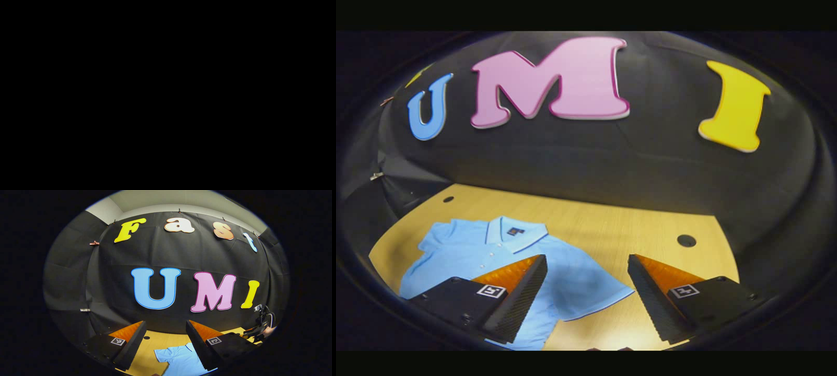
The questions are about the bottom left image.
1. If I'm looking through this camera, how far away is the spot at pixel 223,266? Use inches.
~18.0 inches
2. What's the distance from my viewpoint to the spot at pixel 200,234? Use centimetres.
~46.6 centimetres
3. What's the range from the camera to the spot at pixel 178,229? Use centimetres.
~48.5 centimetres
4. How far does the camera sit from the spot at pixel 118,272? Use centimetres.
~56.1 centimetres
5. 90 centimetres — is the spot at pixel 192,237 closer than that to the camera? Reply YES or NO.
YES
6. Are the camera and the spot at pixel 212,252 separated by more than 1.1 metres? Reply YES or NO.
NO
